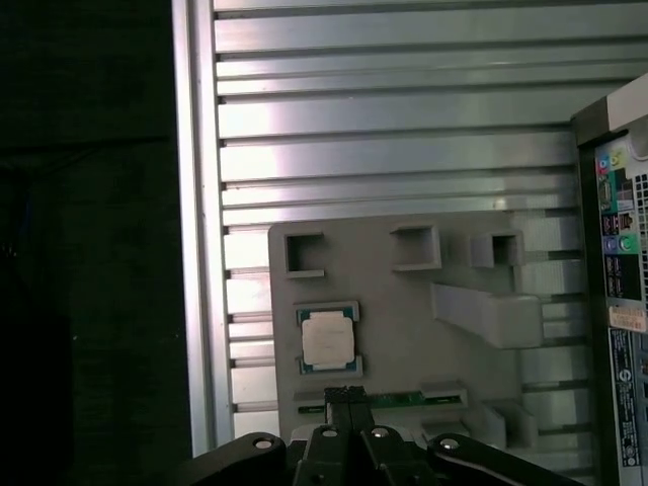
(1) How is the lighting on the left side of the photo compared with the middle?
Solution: The left side is very dark, while the middle is much brighter.
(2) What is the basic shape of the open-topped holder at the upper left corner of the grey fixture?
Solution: Square
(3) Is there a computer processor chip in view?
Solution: Yes, there is
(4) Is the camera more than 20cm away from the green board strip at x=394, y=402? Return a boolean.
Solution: true
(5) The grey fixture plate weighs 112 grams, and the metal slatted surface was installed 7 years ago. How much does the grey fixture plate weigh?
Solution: 112 grams
